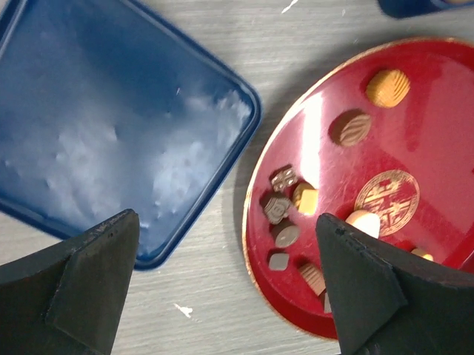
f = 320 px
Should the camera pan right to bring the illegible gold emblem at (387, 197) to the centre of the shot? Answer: Yes
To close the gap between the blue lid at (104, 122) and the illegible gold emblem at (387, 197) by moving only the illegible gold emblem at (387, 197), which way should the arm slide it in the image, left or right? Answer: Left
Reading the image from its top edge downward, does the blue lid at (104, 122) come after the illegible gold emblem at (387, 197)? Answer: No
